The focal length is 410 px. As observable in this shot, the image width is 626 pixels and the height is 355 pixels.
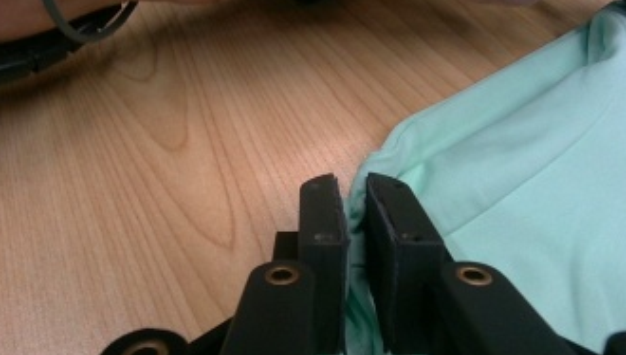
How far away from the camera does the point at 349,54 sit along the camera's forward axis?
157 mm

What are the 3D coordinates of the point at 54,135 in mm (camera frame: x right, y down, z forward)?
(-87, -14, 139)

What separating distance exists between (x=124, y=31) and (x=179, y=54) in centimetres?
2.9

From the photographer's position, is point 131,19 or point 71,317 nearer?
point 71,317

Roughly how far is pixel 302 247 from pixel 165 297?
0.176 ft

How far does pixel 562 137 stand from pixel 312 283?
0.274ft

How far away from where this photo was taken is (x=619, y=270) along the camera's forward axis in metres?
0.09

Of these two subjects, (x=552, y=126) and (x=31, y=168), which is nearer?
(x=552, y=126)

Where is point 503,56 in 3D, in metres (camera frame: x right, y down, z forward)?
(0.071, -0.045, 0.154)

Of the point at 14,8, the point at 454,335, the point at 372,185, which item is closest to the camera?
the point at 454,335

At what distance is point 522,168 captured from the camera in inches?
4.06

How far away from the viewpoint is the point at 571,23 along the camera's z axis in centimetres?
16.3

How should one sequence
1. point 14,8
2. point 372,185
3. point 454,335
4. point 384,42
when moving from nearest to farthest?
point 454,335, point 372,185, point 14,8, point 384,42

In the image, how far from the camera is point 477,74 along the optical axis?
149mm

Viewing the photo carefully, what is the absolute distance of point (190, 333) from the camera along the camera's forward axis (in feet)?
0.34

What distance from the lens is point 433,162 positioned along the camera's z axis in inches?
4.27

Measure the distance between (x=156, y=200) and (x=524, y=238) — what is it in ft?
0.33

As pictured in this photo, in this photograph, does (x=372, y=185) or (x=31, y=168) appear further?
(x=31, y=168)

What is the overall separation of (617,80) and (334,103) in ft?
0.28

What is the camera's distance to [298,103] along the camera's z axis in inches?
5.66

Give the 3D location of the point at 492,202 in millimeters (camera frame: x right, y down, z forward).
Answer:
(43, 6, 99)

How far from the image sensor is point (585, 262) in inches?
3.55

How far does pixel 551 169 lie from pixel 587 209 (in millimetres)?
13
